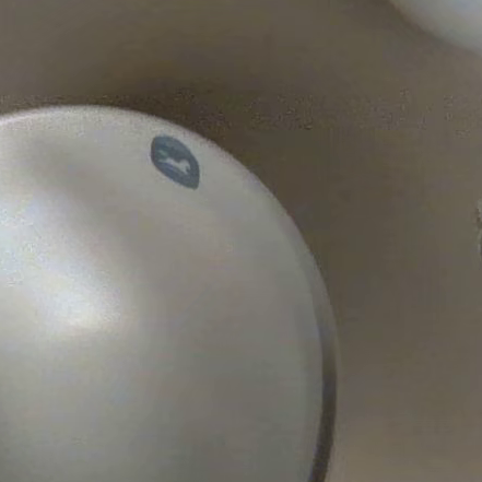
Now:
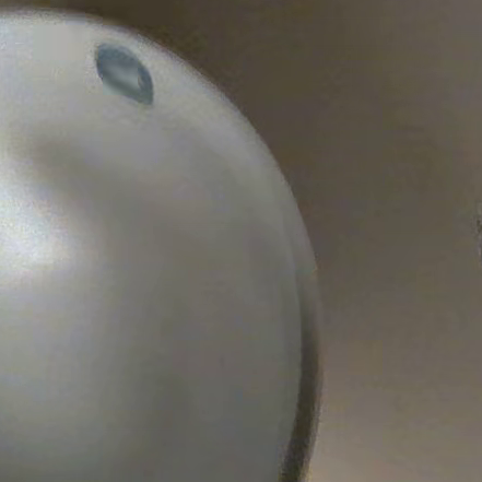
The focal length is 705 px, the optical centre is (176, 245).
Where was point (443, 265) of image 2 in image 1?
[425, 338]
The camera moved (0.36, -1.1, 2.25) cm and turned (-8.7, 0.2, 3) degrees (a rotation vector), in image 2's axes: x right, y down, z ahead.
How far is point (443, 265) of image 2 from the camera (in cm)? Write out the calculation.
Same point in image 1: (425, 338)
Lens distortion: small
Corrected for the turn = (425, 338) rotated by (8.7, -0.2, -3) degrees = (422, 217)
Parallax in y = 217 − 265 = -48 px
Pixels from centre = 217 − 245 = -28 px
Depth = (focal length × move down − pixels from centre × move ahead) / parallax = (705 × (-1.1) − (-28) × 2.25) / (-48) = (-775.5 − (-63)) / (-48) = -712.5 / (-48) = 14.8 cm
